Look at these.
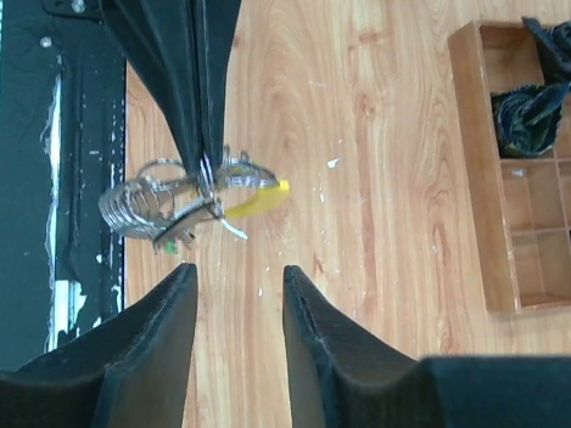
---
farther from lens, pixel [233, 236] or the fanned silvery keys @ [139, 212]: Pixel [233, 236]
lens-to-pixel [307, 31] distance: 21.7 inches
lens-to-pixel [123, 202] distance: 8.5 inches
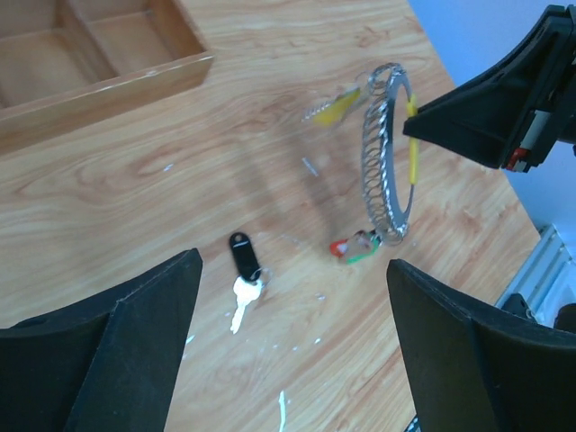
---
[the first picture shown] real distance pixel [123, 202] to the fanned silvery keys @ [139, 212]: 0.4 inches
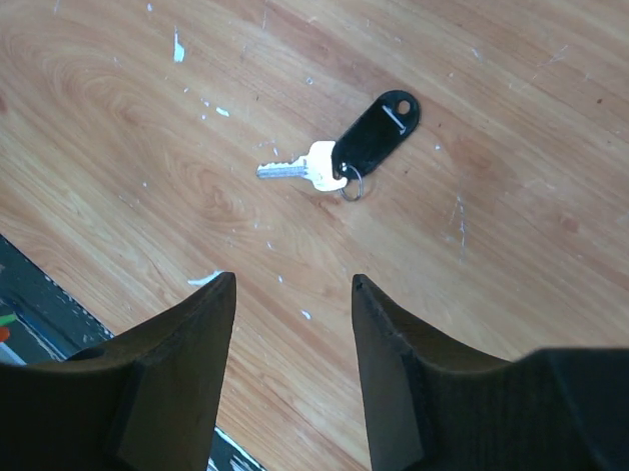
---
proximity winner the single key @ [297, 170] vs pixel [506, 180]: Pixel [506, 180]
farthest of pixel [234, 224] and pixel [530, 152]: Pixel [234, 224]
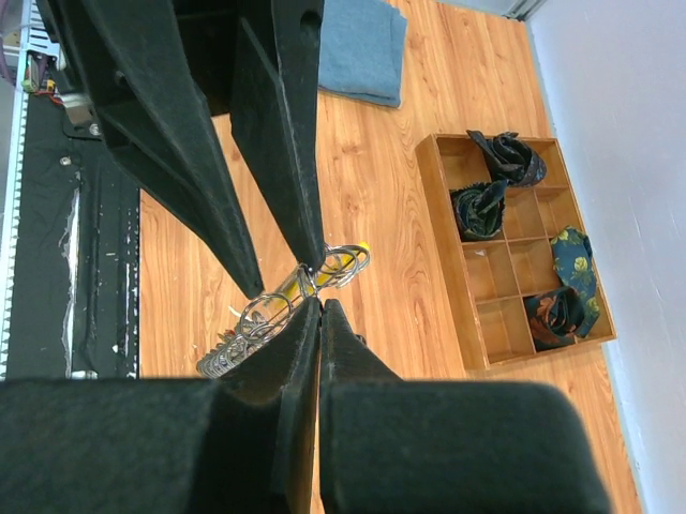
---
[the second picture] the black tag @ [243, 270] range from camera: 12.8 inches
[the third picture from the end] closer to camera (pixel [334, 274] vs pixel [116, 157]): Pixel [116, 157]
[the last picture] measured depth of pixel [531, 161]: 24.6 inches
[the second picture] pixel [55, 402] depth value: 2.5 inches
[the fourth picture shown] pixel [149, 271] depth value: 18.8 inches
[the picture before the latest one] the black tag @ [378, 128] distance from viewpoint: 7.1 inches
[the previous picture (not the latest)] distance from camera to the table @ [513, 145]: 6.5 inches
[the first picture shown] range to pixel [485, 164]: 22.3 inches
